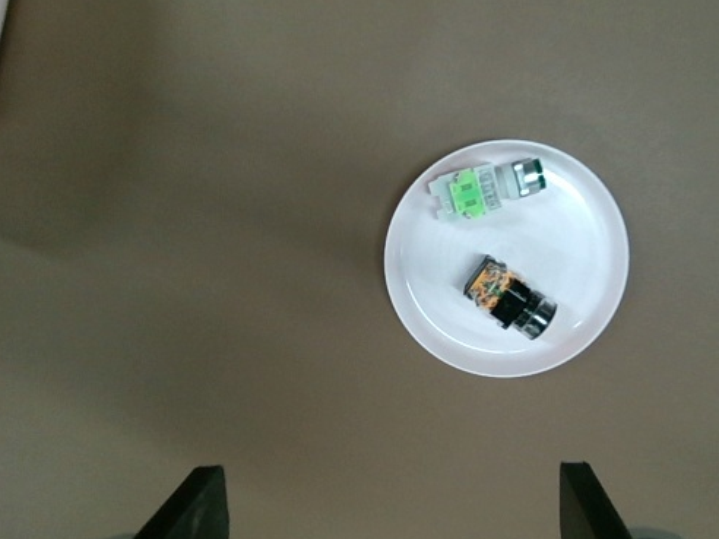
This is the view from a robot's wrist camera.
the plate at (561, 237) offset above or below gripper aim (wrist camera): 2.0 in up
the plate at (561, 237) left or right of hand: right
